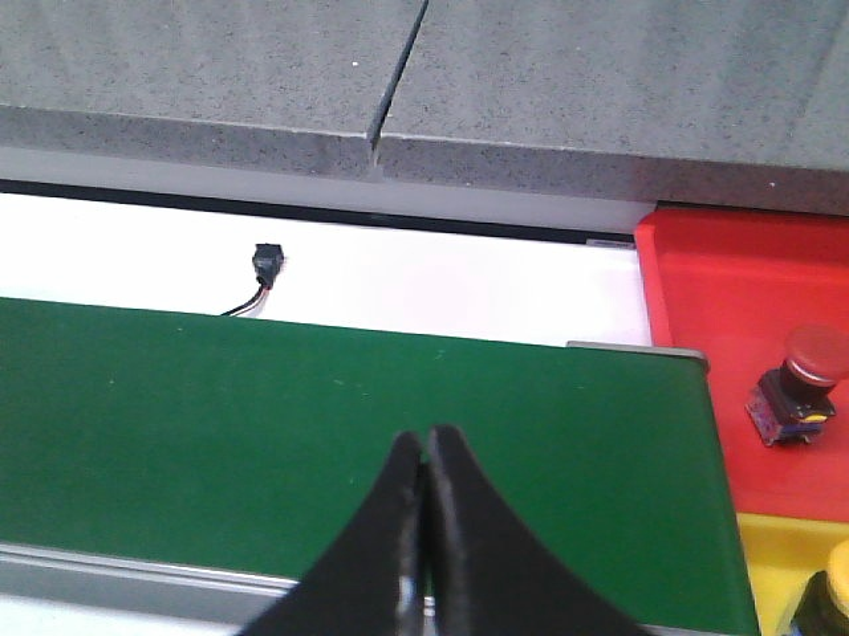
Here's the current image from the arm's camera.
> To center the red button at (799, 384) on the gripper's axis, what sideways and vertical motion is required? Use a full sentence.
It's 21.2 cm right and 10.6 cm down in the gripper's frame.
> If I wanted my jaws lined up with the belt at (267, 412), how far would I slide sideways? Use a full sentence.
Taken left-right from the claw, the belt at (267, 412) is located 8.6 cm left.
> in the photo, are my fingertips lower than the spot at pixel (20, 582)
No.
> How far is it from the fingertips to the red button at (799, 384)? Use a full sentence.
Distance from the claw tips to the red button at (799, 384) is estimated at 33.8 cm.
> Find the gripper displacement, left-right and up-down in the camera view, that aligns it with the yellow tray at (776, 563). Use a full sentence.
The gripper is lined up with the yellow tray at (776, 563) once it moves 18.8 cm right and 18.6 cm down.
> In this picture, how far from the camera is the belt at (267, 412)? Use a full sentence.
Relative to the camera, the belt at (267, 412) sits at a depth of 34.8 cm.
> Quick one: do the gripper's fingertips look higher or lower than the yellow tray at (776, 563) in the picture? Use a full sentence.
The gripper's fingertips are higher in the picture.
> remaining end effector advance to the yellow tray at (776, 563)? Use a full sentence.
For the fingertips to be even with the yellow tray at (776, 563), the arm must advance 18.8 cm.
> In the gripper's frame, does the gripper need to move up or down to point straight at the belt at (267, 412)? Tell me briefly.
You'd move down.
